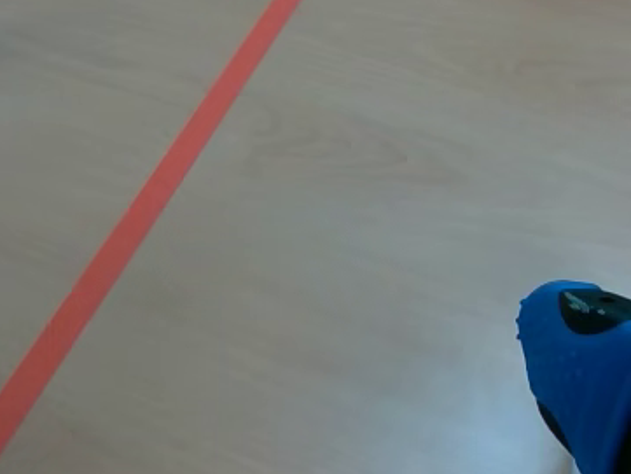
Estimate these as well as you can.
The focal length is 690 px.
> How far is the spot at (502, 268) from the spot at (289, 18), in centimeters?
Around 25.7 cm.
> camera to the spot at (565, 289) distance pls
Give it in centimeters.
Around 10.4 cm.
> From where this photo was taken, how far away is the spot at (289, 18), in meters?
The spot at (289, 18) sits about 0.515 m away.
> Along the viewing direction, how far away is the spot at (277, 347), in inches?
Depth: 13.8 in.
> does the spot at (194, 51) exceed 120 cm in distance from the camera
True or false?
false
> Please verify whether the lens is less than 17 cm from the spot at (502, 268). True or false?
false
